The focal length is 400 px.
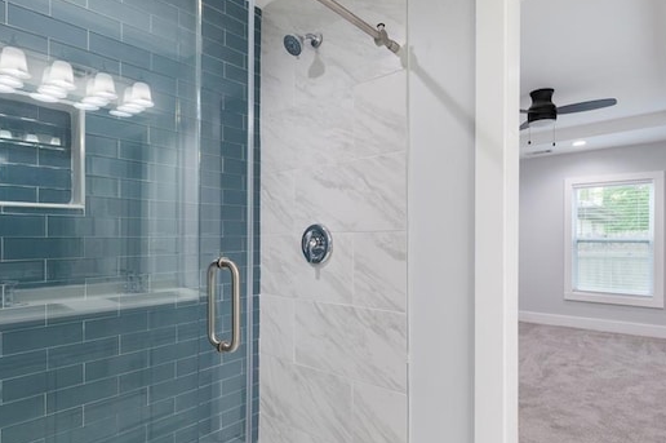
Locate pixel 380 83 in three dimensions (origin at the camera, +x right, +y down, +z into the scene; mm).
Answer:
(206, -597, 1729)

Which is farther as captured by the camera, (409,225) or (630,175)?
(630,175)

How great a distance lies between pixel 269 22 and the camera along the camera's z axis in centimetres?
229

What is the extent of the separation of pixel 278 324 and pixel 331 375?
43 centimetres

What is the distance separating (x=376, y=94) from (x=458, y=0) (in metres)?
0.47

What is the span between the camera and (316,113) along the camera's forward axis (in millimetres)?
1987

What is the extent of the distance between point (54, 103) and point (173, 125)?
444 millimetres

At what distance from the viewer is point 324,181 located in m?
1.94

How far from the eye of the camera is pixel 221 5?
214 cm

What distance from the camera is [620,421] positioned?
278cm

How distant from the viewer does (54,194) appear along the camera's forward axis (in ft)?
5.11

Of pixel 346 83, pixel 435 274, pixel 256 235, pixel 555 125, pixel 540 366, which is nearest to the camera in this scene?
pixel 435 274

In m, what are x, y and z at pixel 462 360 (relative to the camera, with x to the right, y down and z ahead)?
(0.48, 0.51, 1.44)

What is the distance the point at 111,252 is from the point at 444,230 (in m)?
1.35

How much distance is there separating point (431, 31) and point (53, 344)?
1883 millimetres

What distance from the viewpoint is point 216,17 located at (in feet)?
6.97

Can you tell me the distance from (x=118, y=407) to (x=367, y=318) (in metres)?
1.11

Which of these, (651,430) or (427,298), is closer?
(427,298)

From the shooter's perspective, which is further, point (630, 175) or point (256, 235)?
point (630, 175)

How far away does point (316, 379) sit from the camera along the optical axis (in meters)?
1.95

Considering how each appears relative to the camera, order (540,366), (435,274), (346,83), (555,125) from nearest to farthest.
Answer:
(435,274) < (346,83) < (540,366) < (555,125)

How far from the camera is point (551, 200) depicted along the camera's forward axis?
19.5 ft

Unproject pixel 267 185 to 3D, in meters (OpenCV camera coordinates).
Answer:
(-0.36, -0.20, 2.24)
